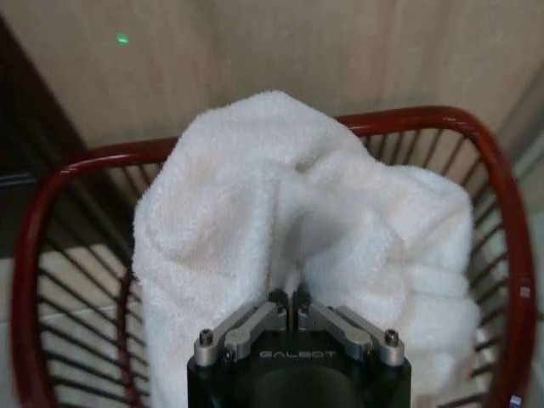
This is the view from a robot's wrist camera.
the point at <16, 336> z distance from camera = 200mm.
more remote of the point at <26, 351> and the point at <152, 135> = The point at <152, 135>.
